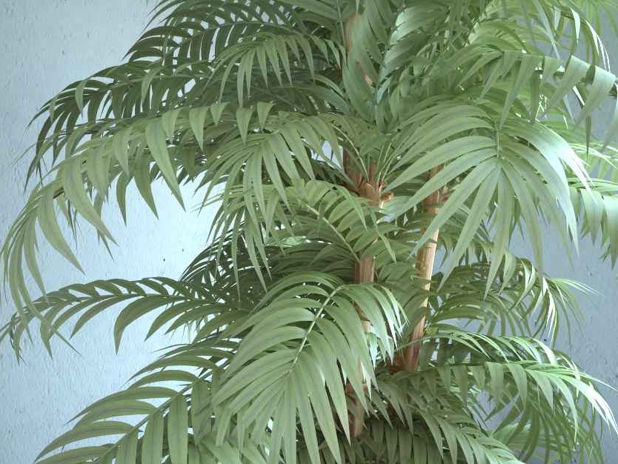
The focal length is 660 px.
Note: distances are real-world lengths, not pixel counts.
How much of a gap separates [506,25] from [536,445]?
634 millimetres

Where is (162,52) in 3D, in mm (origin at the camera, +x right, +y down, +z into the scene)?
(-217, -266, 978)

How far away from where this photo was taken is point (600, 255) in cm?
177

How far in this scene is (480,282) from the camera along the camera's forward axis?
1050mm

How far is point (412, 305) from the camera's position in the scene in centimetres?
86

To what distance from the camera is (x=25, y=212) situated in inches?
21.7

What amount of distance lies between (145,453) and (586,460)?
2268mm

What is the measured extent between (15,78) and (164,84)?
0.94m

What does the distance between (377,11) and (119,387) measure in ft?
4.49

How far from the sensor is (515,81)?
579 millimetres

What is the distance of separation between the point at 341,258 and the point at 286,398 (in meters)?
0.27

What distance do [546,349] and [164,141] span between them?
0.57 meters

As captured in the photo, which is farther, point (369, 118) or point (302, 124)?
point (369, 118)

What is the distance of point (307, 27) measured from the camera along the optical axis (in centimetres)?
111

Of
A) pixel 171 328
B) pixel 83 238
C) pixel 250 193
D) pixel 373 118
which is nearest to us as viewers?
pixel 250 193

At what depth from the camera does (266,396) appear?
611 mm

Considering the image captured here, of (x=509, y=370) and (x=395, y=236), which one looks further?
(x=395, y=236)

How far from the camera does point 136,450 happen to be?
23.3 inches

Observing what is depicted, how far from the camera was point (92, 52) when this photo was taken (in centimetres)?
171

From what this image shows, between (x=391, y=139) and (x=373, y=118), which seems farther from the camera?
(x=373, y=118)

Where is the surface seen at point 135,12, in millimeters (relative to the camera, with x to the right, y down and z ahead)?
(-465, -590, 1770)

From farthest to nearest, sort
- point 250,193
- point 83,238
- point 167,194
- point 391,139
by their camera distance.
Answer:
point 167,194
point 83,238
point 391,139
point 250,193

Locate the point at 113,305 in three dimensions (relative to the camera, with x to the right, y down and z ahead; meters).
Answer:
(-0.53, 0.20, 1.78)
